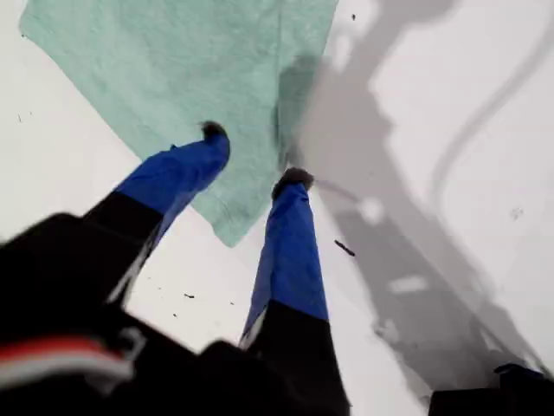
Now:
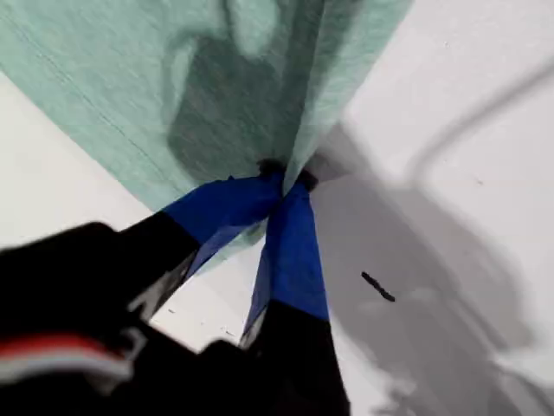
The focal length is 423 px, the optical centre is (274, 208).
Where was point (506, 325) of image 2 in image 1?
[440, 257]
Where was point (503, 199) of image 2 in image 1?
[416, 175]
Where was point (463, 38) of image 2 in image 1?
[380, 100]
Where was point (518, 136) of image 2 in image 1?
[413, 140]
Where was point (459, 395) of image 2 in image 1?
[429, 325]
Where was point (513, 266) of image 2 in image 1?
[432, 214]
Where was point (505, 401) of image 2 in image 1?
[458, 322]
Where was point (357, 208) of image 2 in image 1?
[348, 195]
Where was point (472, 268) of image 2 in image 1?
[412, 220]
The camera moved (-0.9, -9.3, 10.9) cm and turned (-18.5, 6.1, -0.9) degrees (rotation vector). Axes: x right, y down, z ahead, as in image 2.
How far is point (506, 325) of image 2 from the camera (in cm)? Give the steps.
Match in image 1: (440, 257)
Lens distortion: small
Without the rotation = (440, 257) rotated by (18.5, -6.1, 0.9) degrees = (392, 122)
Disparity in y = 122 - 325 = -203 px
Pixels from centre = 122 - 208 = -86 px
Depth = (focal length * move down - pixels from centre * move ahead) / disparity = (423 * (-9.3) - (-86) * 10.9) / (-203) = (-3933.9 - (-937.4)) / (-203) = -2996.5 / (-203) = 14.8 cm
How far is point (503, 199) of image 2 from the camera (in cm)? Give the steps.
Match in image 1: (416, 175)
Lens distortion: small
Without the rotation = (416, 175) rotated by (18.5, -6.1, 0.9) degrees = (378, 34)
Disparity in y = 34 - 199 = -165 px
Pixels from centre = 34 - 208 = -174 px
Depth = (focal length * move down - pixels from centre * move ahead) / disparity = (423 * (-9.3) - (-174) * 10.9) / (-165) = (-3933.9 - (-1896.6)) / (-165) = -2037.3 / (-165) = 12.3 cm
